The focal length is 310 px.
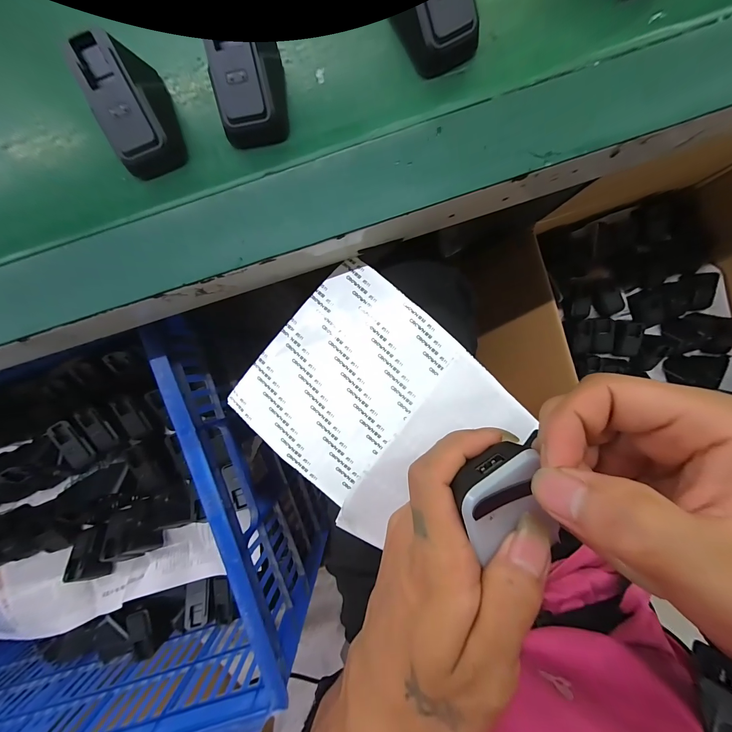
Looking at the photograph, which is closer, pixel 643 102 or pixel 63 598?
pixel 643 102

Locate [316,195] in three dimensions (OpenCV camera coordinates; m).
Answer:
(-0.032, -0.110, 0.202)

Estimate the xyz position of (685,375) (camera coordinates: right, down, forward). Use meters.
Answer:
(0.604, 0.017, 0.590)

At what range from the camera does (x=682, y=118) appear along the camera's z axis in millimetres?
194

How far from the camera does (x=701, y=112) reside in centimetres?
19.3

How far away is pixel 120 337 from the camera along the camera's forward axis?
40.3 centimetres

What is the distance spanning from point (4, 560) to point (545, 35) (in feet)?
2.718

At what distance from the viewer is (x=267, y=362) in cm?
26.1

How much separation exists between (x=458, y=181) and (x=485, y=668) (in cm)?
24.8

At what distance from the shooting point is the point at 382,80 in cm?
21.3

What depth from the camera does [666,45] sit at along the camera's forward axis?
20.1 cm

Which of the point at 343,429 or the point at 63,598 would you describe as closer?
the point at 343,429

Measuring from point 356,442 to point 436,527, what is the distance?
0.448 ft

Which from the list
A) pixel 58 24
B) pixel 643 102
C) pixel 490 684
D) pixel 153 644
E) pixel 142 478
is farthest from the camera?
pixel 58 24

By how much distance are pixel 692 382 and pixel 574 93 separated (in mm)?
651

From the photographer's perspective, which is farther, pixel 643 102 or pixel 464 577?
pixel 643 102

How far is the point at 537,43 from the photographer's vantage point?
0.208 meters

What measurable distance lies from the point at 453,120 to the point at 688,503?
0.778 feet

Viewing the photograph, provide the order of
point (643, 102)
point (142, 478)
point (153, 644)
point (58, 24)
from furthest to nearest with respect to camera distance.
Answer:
1. point (58, 24)
2. point (153, 644)
3. point (142, 478)
4. point (643, 102)

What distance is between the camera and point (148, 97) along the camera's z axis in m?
0.195

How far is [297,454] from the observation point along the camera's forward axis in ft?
0.854

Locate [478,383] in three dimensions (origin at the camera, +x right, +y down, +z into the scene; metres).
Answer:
(0.091, 0.015, 0.255)

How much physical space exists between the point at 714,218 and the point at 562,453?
2.559 feet
